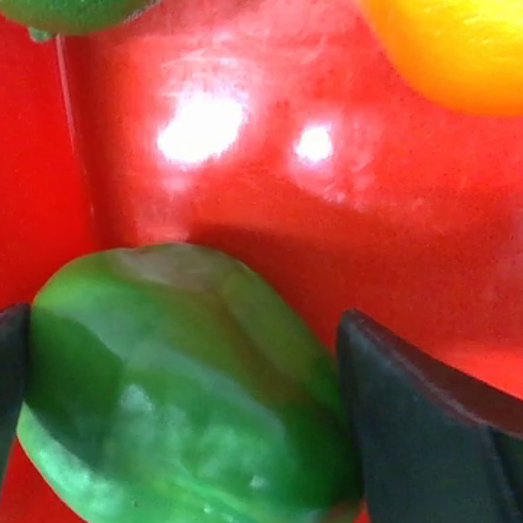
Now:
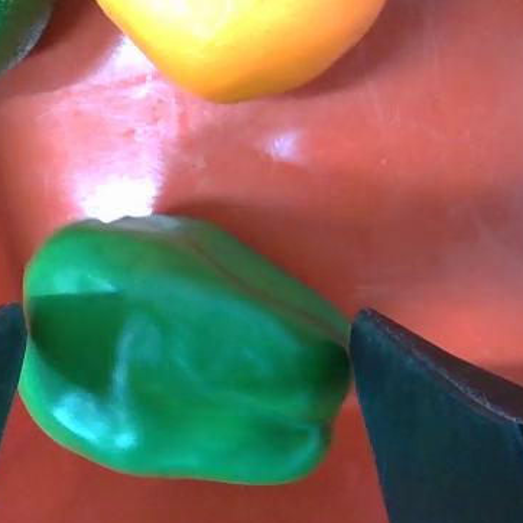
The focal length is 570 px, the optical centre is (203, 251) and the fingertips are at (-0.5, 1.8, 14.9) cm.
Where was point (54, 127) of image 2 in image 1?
[180, 80]
